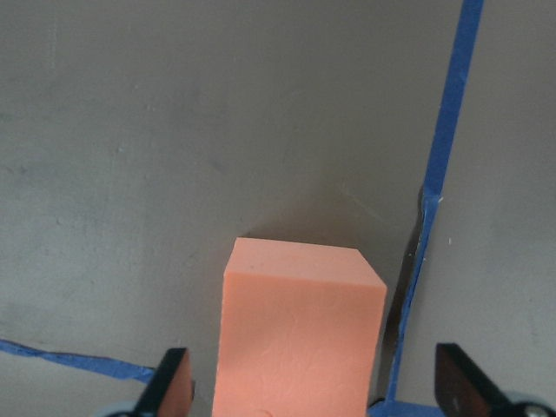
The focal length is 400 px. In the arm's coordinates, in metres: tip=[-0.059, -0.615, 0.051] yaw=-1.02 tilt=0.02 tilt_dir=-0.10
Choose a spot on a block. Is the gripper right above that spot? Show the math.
Block: at (300, 340)
Going straight down, the gripper lands at: (309, 355)
Offset right in the picture ~ -0.004 m
Offset up in the picture ~ 0.011 m
Picture right, in the arm's axes = (cos(yaw), sin(yaw)) = (cos(-1.02), sin(-1.02)) = (0.523, -0.852)
Picture up, in the arm's axes = (-sin(yaw), cos(yaw)) = (0.852, 0.523)
Move = offset right * picture right + offset up * picture up = -0.004 * (0.523, -0.852) + 0.011 * (0.852, 0.523) = (0.007, 0.009) m
Goal = tip + move = (-0.059, -0.615) + (0.007, 0.009) = (-0.052, -0.606) m
Length of the move = sqrt(0.007**2 + 0.009**2) = 0.011 m
Lined up (within 0.02 m)? 0.011 < 0.02, so yes
